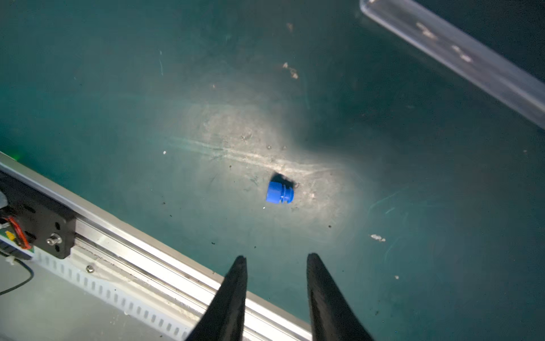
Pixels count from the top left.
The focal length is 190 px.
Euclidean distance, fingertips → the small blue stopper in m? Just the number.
0.057
